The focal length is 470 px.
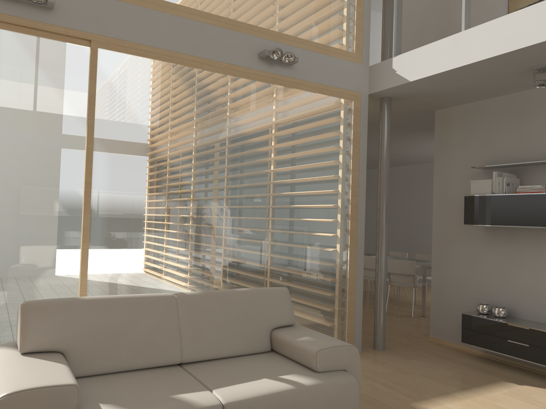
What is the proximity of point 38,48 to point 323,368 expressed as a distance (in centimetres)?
296

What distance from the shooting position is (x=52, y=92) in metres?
3.44

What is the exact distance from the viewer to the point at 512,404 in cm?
359

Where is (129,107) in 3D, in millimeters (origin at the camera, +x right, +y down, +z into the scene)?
(-1124, -761, 3698)

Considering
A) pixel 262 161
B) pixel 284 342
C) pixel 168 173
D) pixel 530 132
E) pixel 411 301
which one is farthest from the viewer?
pixel 411 301

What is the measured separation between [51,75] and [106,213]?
1.08 meters

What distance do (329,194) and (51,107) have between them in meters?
2.59

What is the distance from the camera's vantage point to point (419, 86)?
15.2 ft

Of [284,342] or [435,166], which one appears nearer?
[284,342]

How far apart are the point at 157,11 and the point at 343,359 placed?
3.01m

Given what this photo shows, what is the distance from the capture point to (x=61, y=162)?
347cm

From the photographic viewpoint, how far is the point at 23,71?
334 centimetres

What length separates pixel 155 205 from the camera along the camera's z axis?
3801 millimetres

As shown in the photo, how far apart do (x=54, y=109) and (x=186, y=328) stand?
1.87 meters

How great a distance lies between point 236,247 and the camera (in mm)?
4173

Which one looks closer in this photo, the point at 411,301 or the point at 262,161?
the point at 262,161

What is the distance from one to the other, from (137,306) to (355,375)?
56.7 inches

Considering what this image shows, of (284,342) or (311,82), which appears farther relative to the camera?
(311,82)

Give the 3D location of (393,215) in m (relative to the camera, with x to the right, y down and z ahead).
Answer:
(2.87, 0.27, 11.25)

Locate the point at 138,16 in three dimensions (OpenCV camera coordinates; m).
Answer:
(-1.07, -1.49, 3.74)

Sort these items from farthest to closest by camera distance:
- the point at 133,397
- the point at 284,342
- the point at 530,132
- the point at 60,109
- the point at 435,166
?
the point at 435,166
the point at 530,132
the point at 60,109
the point at 284,342
the point at 133,397

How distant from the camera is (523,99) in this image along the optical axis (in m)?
4.68

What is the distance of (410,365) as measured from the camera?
4.51 m
